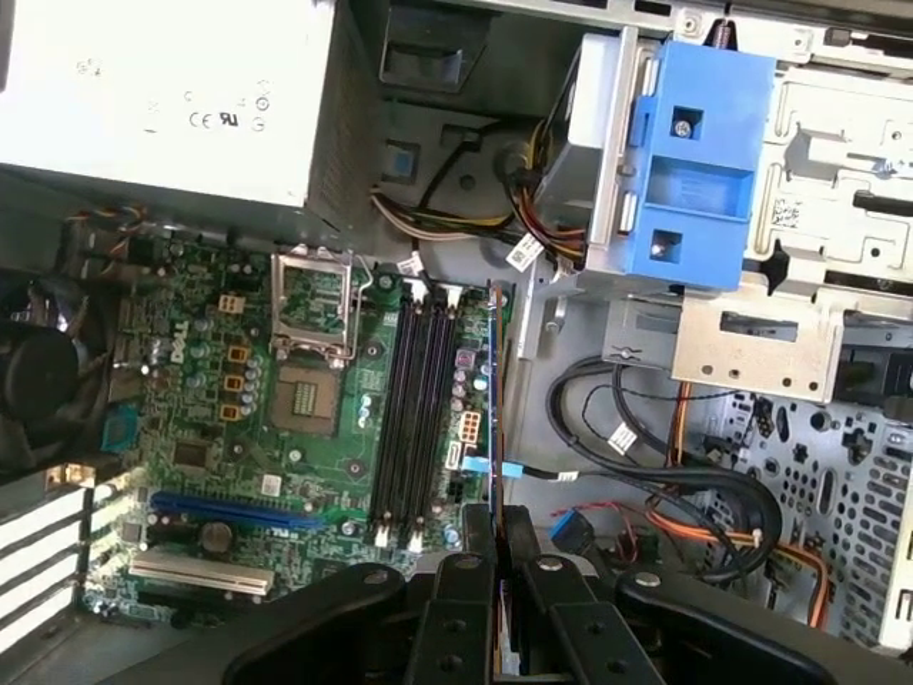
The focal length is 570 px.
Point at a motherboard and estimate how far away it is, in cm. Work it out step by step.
Location: (308, 407)
Opposite edges: (136, 425), (478, 461)
Size in the image = sqrt((478 - 136)**2 + (461 - 425)**2) = 344 px
True size ~ 21.8 cm
Depth = focal length * true size / size in the image = 570 * 21.8 / 344 = 36.1 cm
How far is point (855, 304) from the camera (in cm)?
20.6
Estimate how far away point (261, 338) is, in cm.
35.2
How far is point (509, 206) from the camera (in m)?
0.357
